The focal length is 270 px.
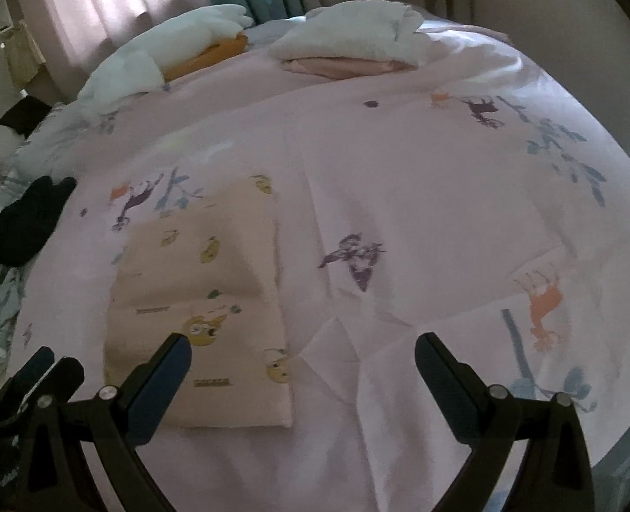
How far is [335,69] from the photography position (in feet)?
1.328

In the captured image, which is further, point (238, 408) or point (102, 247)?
point (102, 247)

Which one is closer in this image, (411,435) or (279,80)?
(411,435)

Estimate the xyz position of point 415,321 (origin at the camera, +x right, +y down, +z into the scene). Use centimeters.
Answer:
(7.5, 4.8, 18.8)

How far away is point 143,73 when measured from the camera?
449 millimetres

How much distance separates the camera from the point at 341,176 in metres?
0.291

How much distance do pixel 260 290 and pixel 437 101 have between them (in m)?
0.387

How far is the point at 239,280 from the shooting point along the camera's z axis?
20.4 cm

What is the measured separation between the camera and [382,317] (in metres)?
0.196

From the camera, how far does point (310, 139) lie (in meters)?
0.344

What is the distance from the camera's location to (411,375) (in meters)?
0.166

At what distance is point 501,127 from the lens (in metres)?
0.290

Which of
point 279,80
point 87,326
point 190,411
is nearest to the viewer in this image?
point 190,411

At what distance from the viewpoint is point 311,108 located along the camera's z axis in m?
0.385

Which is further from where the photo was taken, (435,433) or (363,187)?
(363,187)

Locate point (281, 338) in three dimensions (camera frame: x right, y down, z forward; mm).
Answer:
(-24, 60, 189)

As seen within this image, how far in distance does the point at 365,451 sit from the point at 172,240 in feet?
0.844

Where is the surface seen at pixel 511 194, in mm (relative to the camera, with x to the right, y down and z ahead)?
(212, -66, 230)

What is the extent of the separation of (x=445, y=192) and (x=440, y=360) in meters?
0.211

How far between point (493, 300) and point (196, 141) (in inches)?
19.14

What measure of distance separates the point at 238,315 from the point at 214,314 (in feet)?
0.072

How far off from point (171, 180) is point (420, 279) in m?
0.381

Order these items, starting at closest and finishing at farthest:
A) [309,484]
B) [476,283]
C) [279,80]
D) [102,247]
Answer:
[309,484]
[476,283]
[102,247]
[279,80]
